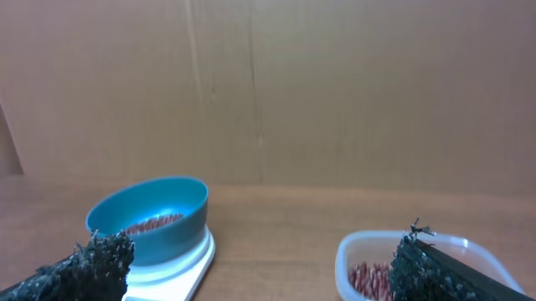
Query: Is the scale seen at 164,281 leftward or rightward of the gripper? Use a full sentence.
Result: To line up with the scale seen at 164,281, the gripper must shift left.
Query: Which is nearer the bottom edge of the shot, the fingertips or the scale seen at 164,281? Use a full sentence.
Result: The scale seen at 164,281 is closer to the bottom edge than the fingertips.
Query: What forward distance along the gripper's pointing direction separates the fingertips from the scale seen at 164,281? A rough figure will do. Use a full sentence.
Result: To be level with the scale seen at 164,281, the gripper must still advance 0.17 metres.
